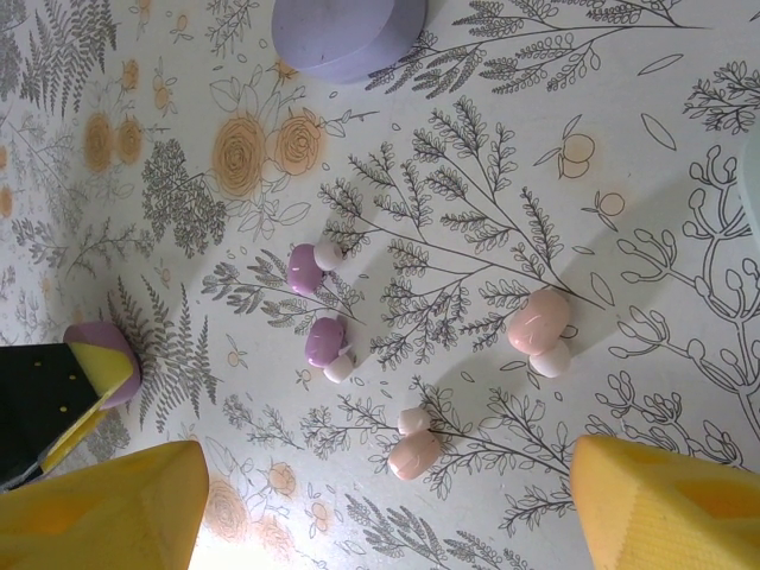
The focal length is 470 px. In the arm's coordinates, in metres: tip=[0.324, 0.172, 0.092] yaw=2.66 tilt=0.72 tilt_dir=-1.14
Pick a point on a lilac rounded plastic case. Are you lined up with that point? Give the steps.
Lilac rounded plastic case: pixel (346, 36)
Where the gripper would land, going straight down: (519, 382)
Gap right in the picture ~ -0.049 m
Gap up in the picture ~ 0.120 m
Picture right, in the arm's axes = (cos(yaw), sin(yaw)) = (cos(2.66), sin(2.66)) = (-0.886, 0.463)
Picture up, in the arm's axes = (-sin(yaw), cos(yaw)) = (-0.463, -0.886)
Move = gap right * picture right + gap up * picture up = -0.049 * (-0.886, 0.463) + 0.120 * (-0.463, -0.886) = (-0.012, -0.129) m
Target = tip + move = (0.324, 0.172) + (-0.012, -0.129) = (0.312, 0.043) m
Length of the move = sqrt((-0.012)**2 + (-0.129)**2) = 0.130 m
Lined up (within 0.02 m)? 0.130 >= 0.02, so no
